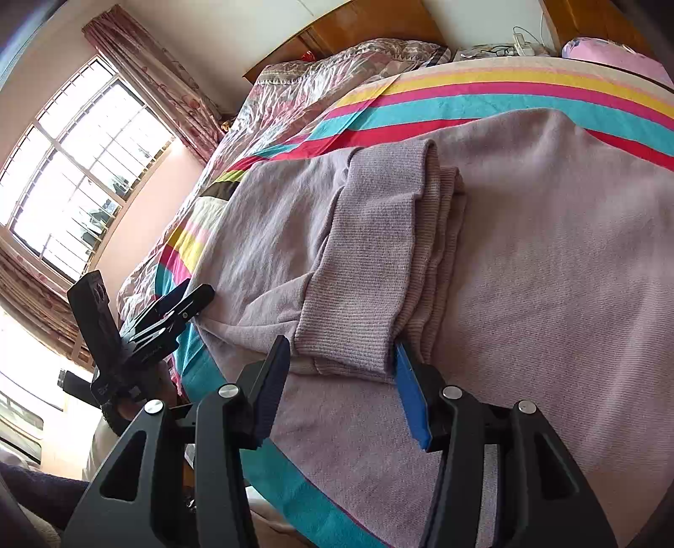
1. Please compare the ribbed cuffs at (371, 270) and the pants at (527, 274) and say which is nearer to the camera. Answer in a sentence.
I'd say the pants.
2. Please verify whether the lens is less than 30 cm from the spot at (200, 389). Return a boolean.
True
3. How far from the camera would you say the spot at (322, 275) is? Report lengths in centimetres. No need to be exact. Tell me briefly.
About 15 cm from the camera.
4. Tell me the distance from the camera to the spot at (546, 162). Report lengths in centimetres. No need to be exact. Answer in a sentence.
The spot at (546, 162) sits about 11 cm away.
5. The spot at (292, 394): less than 10 cm from camera? Return a boolean.
False
